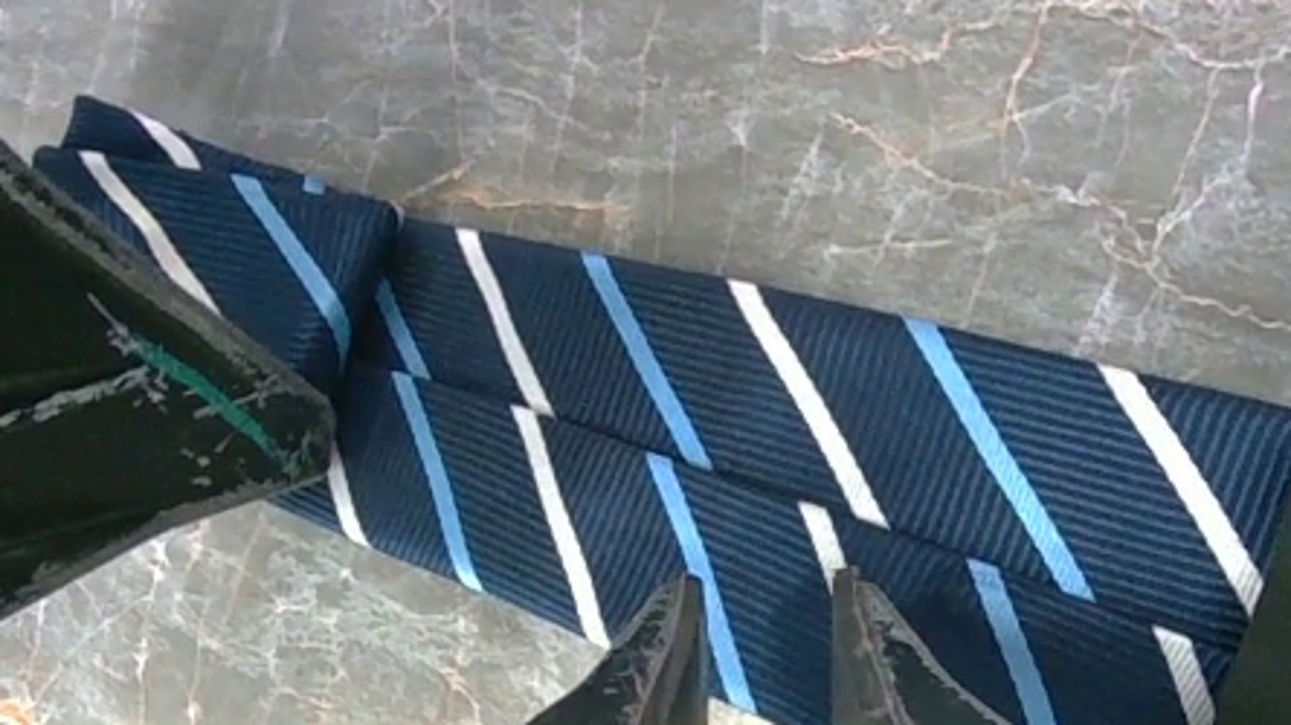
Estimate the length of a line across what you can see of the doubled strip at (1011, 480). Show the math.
Actual span ≈ 4.2 cm
Opposite edges: (917, 320), (1080, 598)
Apparent span = sqrt((1080 - 917)^2 + (598 - 320)^2) = 322 px
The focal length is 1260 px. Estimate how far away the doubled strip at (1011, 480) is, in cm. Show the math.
Depth = focal length * actual span / apparent span = 1260 * 4.2 / 322 = 16.4 cm
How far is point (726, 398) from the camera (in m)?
0.17
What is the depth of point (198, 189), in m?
0.19
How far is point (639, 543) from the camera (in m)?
0.17
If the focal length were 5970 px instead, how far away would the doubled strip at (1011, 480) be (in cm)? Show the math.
Depth = focal length * actual span / apparent span = 5970 * 4.2 / 322 = 77.9 cm
